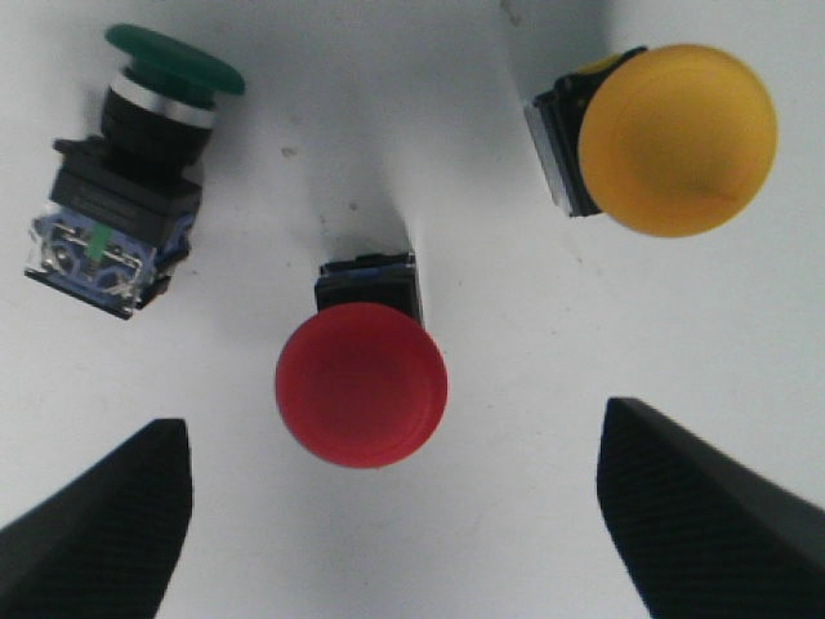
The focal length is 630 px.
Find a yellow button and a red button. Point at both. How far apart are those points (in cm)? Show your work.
Yellow button: pixel (677, 141), depth ≈ 12.4 cm
Red button: pixel (362, 373), depth ≈ 13.6 cm
Difference across the image ≈ 7.8 cm
Depth difference = 13.6 - 12.4 = 1.2 cm
Straight-line distance = sqrt(difference across the image^2 + depth difference^2) = sqrt(7.8^2 + 1.2^2) = 7.9 cm
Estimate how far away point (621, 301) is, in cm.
21.0
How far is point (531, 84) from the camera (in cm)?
19.6
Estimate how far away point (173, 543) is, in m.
0.10
